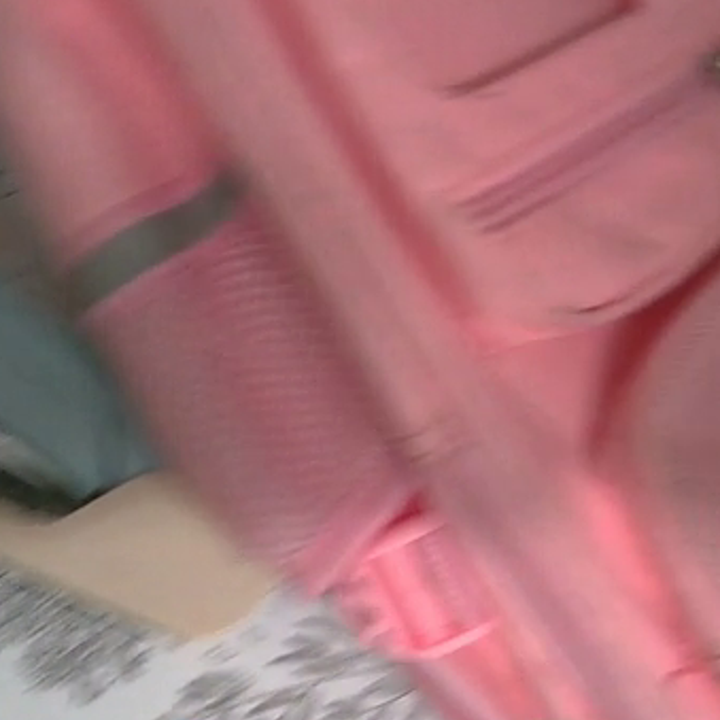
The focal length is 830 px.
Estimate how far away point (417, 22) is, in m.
0.18
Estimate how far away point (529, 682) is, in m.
0.19
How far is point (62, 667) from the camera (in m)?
0.22
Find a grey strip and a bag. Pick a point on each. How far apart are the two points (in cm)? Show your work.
Grey strip: at (175, 230), depth ≈ 17.1 cm
Bag: at (561, 298), depth ≈ 17.9 cm
Offset across the image ≈ 8.3 cm
Depth offset = 17.9 − 17.1 = 0.8 cm
Total distance = √(offset across the image² + depth offset²) = √(8.3² + 0.8²) = 8.3 cm
